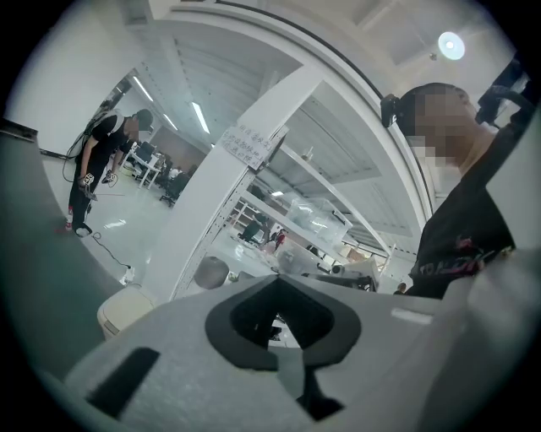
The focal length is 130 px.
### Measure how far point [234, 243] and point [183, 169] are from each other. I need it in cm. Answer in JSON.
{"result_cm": 553.8}

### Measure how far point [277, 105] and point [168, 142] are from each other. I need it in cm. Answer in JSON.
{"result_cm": 662.3}

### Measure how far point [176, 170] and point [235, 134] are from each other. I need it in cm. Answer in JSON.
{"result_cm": 552.3}

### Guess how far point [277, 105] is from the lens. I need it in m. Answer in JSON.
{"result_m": 0.715}

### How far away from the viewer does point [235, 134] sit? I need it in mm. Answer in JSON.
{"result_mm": 660}

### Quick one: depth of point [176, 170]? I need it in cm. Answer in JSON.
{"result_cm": 442.1}

